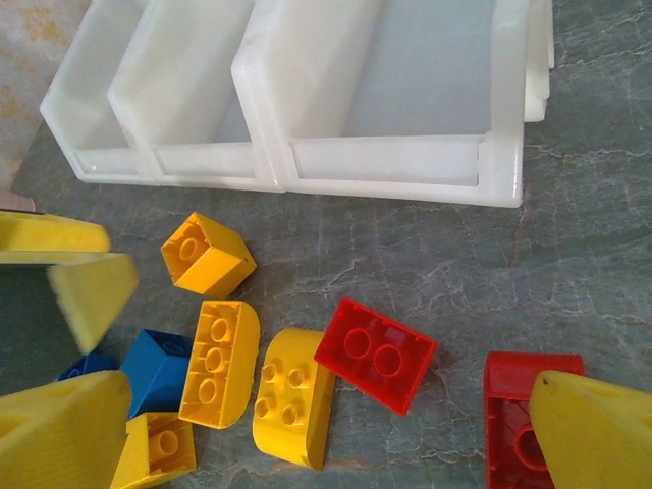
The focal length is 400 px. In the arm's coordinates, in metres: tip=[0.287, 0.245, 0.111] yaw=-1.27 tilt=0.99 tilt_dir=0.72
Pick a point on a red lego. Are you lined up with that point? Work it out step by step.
Red lego: at (377, 354)
Going straight down, the gripper lands at: (449, 403)
Offset right in the picture ≈ -0.021 m
Offset up in the picture ≈ 0.019 m
Picture right, in the arm's axes = (cos(yaw), sin(yaw)) = (cos(-1.27), sin(-1.27)) = (0.296, -0.955)
Picture up, in the arm's axes = (-sin(yaw), cos(yaw)) = (0.955, 0.296)
Move = offset right × picture right + offset up × picture up = -0.021 × (0.296, -0.955) + 0.019 × (0.955, 0.296) = (0.012, 0.026) m
New position = tip + move = (0.287, 0.245) + (0.012, 0.026) = (0.299, 0.271) m
Length of the move = √(0.012² + 0.026²) = 0.029 m
Lined up (within 0.02 m)? 0.029 ≥ 0.02, so no
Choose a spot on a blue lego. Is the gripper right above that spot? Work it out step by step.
Blue lego: at (155, 366)
Going straight down, the gripper lands at: (449, 403)
Offset right in the picture ≈ -0.151 m
Offset up in the picture ≈ 0.021 m
Picture right, in the arm's axes = (cos(yaw), sin(yaw)) = (cos(-1.27), sin(-1.27)) = (0.296, -0.955)
Picture up, in the arm's axes = (-sin(yaw), cos(yaw)) = (0.955, 0.296)
Move = offset right × picture right + offset up × picture up = -0.151 × (0.296, -0.955) + 0.021 × (0.955, 0.296) = (-0.025, 0.150) m
New position = tip + move = (0.287, 0.245) + (-0.025, 0.150) = (0.262, 0.395) m
Length of the move = √((-0.025)² + 0.150²) = 0.152 m
Lined up (within 0.02 m)? 0.152 ≥ 0.02, so no
